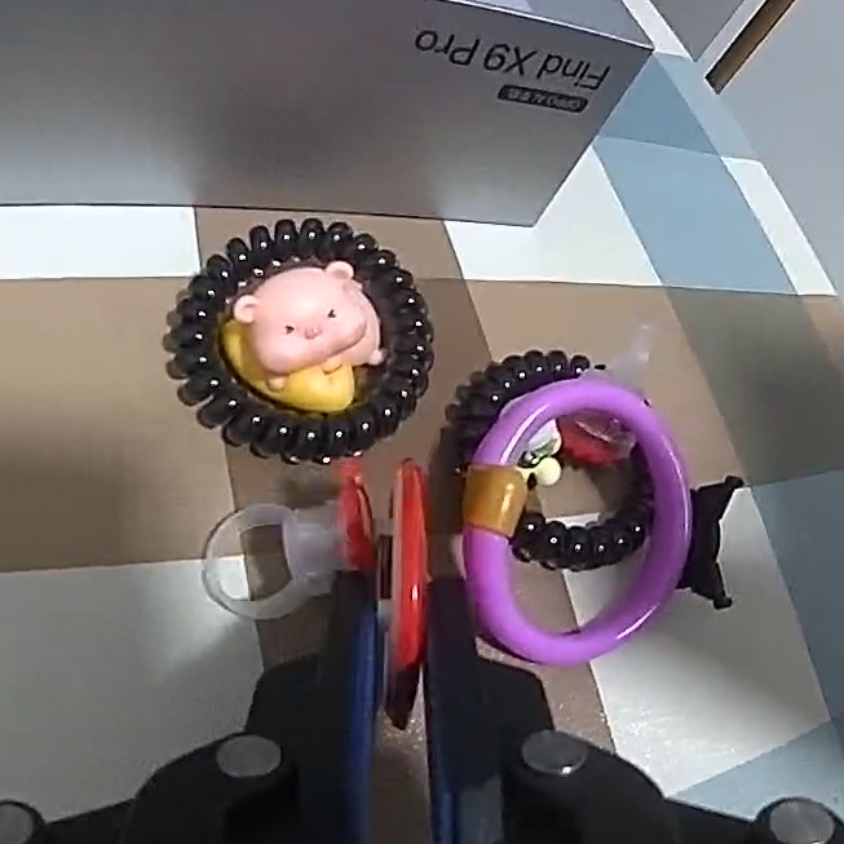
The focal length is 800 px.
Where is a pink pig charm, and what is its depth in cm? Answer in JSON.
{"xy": [310, 316], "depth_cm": 14.2}
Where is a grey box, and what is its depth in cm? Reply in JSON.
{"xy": [30, 0], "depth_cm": 11.5}
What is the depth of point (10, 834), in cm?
6.2
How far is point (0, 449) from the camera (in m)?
0.130
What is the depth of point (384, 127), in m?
0.163
